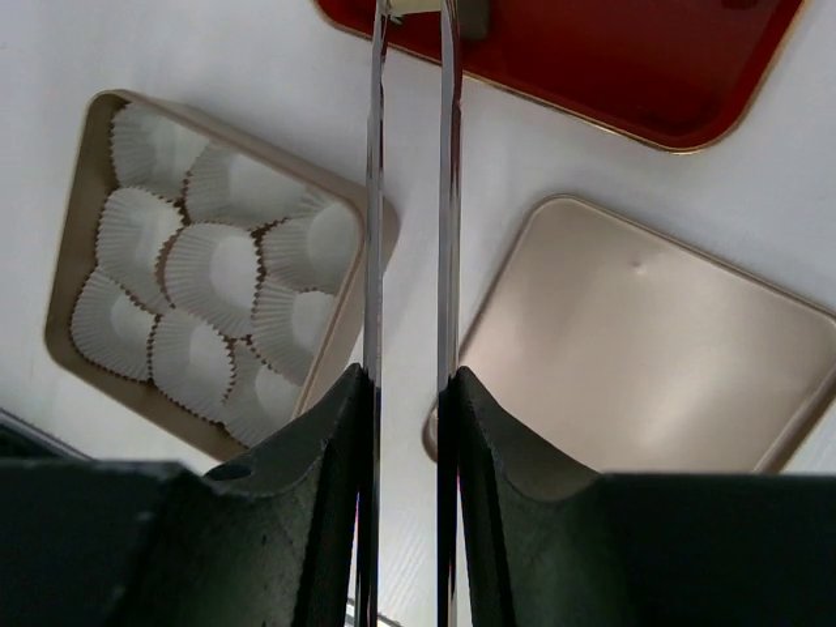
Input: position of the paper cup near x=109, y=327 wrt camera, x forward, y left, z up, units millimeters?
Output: [367, 225, -10]
